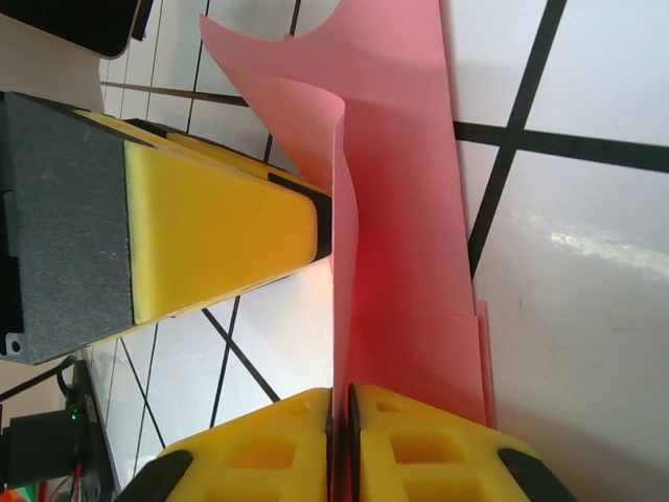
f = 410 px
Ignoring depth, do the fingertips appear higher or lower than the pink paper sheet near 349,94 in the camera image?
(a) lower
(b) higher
a
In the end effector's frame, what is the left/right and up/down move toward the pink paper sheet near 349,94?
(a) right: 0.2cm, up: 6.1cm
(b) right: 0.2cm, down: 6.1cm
a
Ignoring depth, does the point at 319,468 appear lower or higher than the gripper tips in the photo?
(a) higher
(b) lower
b
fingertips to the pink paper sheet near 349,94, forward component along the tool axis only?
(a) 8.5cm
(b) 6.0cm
b
